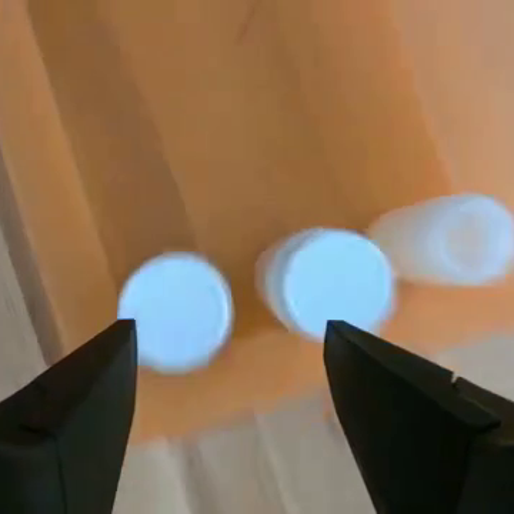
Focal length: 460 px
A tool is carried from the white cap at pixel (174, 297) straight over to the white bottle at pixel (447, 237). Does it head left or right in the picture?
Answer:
right
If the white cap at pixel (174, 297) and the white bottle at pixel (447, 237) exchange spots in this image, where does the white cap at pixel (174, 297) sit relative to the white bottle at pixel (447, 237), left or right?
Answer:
right
